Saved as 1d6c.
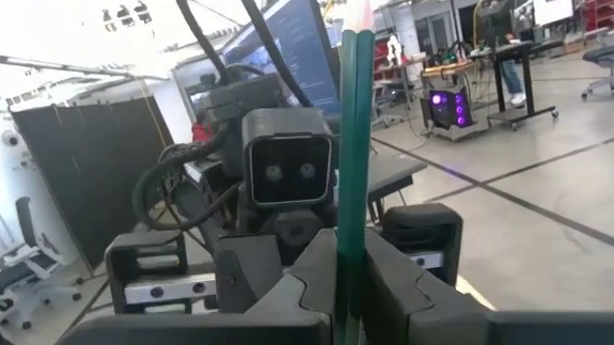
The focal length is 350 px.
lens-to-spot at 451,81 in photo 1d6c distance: 16 ft
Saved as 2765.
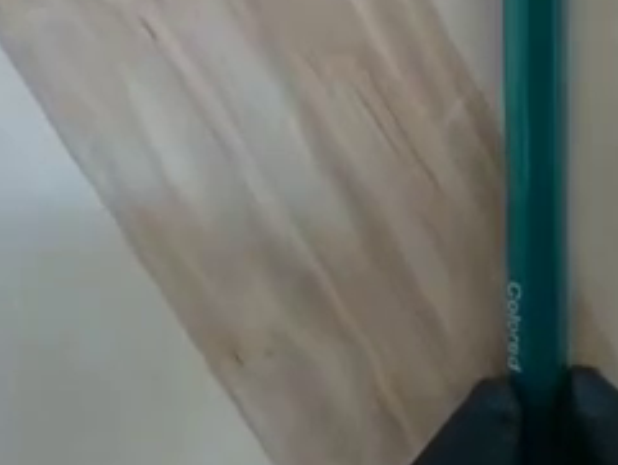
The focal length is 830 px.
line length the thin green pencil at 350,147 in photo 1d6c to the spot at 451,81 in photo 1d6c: 17 ft
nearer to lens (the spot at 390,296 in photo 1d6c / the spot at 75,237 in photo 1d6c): the spot at 390,296 in photo 1d6c
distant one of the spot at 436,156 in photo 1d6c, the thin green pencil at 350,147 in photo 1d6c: the spot at 436,156 in photo 1d6c
